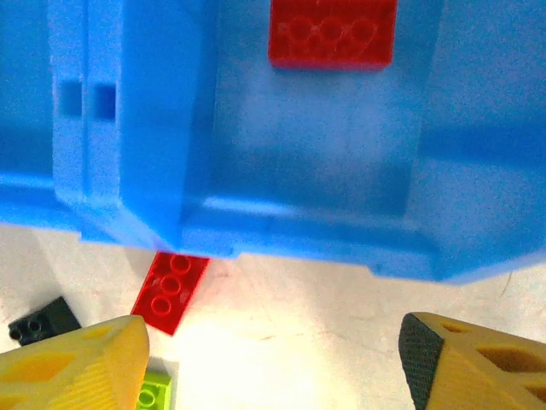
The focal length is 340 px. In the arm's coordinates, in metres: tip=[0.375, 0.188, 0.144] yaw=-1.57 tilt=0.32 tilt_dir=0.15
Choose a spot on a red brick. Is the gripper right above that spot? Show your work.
Red brick: pixel (171, 292)
Spot straight below the gripper: (280, 256)
Error right in the image: about -0.071 m
Error up in the image: about -0.035 m
Image right, in the arm's axes = (cos(yaw), sin(yaw)) = (cos(-1.57), sin(-1.57)) = (0.001, -1.000)
Image up, in the arm's axes = (-sin(yaw), cos(yaw)) = (1.000, 0.001)
Move = error right * image right + error up * image up = -0.071 * (0.001, -1.000) + (-0.035) * (1.000, 0.001) = (-0.035, 0.071) m
Goal = tip + move = (0.375, 0.188) + (-0.035, 0.071) = (0.340, 0.259) m
Distance to move = sqrt((-0.035)^2 + 0.071^2) = 0.079 m
Lined up (within 0.02 m)? 0.079 >= 0.02, so no
